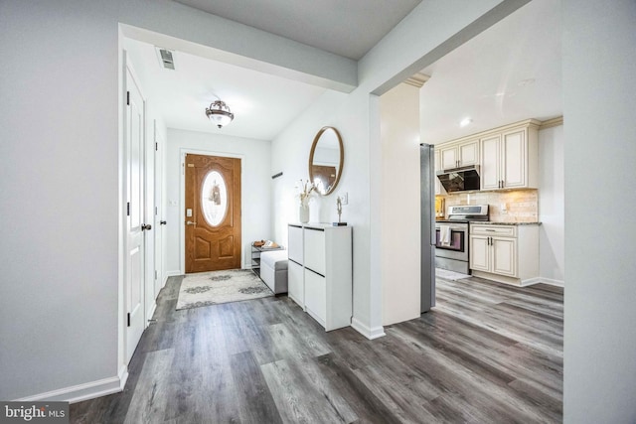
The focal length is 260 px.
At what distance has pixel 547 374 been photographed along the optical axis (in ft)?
5.89

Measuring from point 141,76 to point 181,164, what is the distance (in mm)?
2236

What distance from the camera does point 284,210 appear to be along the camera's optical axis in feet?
15.5

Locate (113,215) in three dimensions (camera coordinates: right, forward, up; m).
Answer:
(-1.28, 1.63, -0.03)

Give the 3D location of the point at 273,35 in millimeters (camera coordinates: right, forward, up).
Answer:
(-366, 2145, 1463)

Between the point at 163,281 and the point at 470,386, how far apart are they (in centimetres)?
406

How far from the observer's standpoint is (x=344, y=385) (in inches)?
66.2

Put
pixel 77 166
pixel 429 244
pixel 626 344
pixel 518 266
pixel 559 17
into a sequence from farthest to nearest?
1. pixel 518 266
2. pixel 429 244
3. pixel 559 17
4. pixel 77 166
5. pixel 626 344

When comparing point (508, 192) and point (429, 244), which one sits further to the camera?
point (508, 192)

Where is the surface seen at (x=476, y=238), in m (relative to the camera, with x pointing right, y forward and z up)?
(2.77, 4.53, -0.47)

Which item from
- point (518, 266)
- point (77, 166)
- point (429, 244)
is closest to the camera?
point (77, 166)

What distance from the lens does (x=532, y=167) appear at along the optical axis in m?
4.21

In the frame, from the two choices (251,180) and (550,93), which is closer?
(550,93)

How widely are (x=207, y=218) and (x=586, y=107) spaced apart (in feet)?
16.6

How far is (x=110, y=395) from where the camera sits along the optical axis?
1577mm

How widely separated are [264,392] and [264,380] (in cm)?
12

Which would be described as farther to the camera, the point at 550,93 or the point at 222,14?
the point at 550,93

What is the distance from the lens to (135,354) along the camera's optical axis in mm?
2029

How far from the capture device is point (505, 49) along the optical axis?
2305 mm

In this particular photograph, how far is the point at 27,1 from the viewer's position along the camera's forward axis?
1.45m

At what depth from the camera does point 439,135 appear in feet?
16.2

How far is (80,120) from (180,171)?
11.0 ft

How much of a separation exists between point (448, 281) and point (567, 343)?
3356 mm
